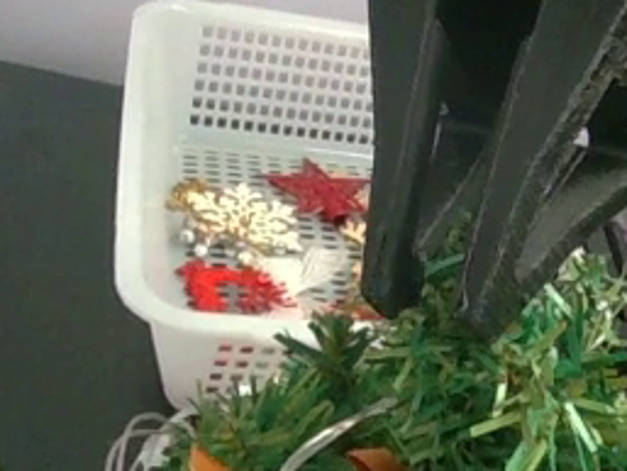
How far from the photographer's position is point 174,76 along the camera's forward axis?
0.72 meters

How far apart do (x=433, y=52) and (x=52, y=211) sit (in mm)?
496

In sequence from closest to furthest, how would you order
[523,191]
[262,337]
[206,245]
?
[523,191] < [262,337] < [206,245]

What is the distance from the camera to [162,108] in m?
0.68

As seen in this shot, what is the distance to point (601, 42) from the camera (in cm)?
17.8

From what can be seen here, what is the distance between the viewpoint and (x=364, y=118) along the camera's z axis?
77.1 centimetres

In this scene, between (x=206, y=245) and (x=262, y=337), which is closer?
(x=262, y=337)

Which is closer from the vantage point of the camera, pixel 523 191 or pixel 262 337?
pixel 523 191

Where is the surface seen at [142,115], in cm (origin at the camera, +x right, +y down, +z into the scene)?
(-9.8, -7.1, 57.7)

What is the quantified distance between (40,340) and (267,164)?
0.795ft

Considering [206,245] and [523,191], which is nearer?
[523,191]

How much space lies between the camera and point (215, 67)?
0.73m

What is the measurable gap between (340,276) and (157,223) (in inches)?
4.90

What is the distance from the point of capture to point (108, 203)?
67.9cm

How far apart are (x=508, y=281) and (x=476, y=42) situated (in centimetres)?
6.1

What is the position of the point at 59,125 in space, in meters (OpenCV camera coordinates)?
(-0.187, -0.083, 0.741)

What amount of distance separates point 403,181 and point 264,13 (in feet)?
1.80

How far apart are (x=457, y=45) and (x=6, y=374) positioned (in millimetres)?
402

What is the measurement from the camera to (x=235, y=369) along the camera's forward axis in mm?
502

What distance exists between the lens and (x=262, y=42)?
2.387 feet

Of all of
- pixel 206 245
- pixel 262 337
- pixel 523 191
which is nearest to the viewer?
pixel 523 191

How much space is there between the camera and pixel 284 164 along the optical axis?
2.477 feet

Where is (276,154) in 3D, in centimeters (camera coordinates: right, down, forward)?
(-2.7, -6.4, 76.0)
